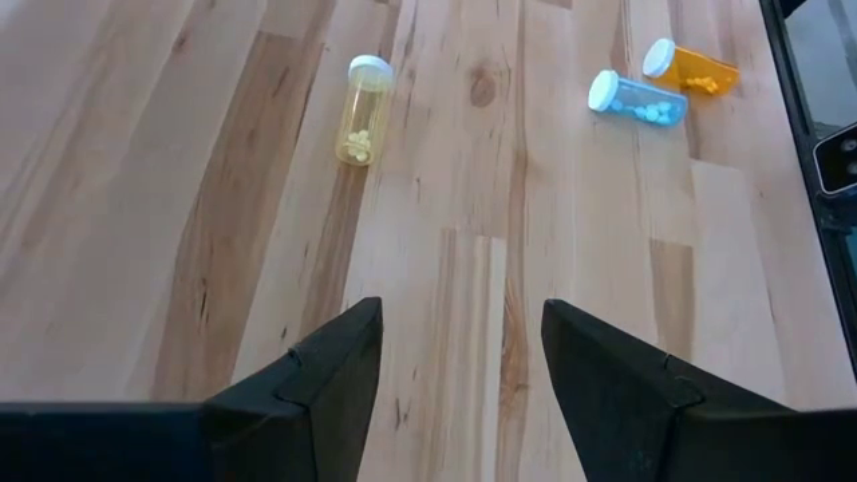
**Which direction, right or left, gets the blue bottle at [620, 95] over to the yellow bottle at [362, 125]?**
Left.

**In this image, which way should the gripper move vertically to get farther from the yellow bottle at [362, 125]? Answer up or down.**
Down.

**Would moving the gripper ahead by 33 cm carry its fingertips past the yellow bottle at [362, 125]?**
Yes.

